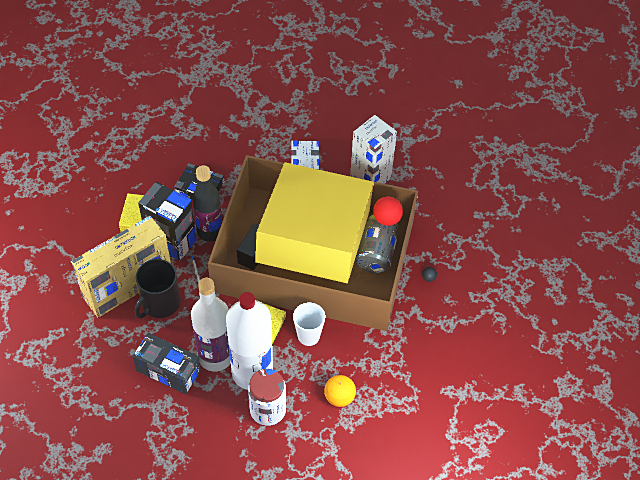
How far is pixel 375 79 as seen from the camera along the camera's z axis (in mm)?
2762

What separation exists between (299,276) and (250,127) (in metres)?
0.445

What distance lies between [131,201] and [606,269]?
1.097 meters

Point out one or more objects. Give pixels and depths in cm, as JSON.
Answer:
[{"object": "jar", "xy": [376, 246], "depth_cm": 239.1}]

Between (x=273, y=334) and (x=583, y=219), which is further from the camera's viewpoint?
(x=583, y=219)

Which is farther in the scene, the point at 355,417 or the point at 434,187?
the point at 434,187

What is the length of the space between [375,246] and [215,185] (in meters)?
0.420

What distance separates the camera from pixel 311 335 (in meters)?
2.293

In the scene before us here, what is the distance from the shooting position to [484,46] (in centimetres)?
283.1

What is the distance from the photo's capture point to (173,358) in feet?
7.370

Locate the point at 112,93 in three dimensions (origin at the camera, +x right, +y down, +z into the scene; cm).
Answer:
(-52.0, -36.7, 272.0)

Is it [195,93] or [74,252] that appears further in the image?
[195,93]

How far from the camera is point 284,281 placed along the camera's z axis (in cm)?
229.8

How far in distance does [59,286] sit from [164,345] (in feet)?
1.049

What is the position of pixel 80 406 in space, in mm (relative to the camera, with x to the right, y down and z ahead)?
(-499, 347, 2260)

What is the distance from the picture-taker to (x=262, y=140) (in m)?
2.649

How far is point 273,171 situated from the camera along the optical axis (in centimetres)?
249.2

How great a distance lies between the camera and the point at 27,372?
7.545 ft
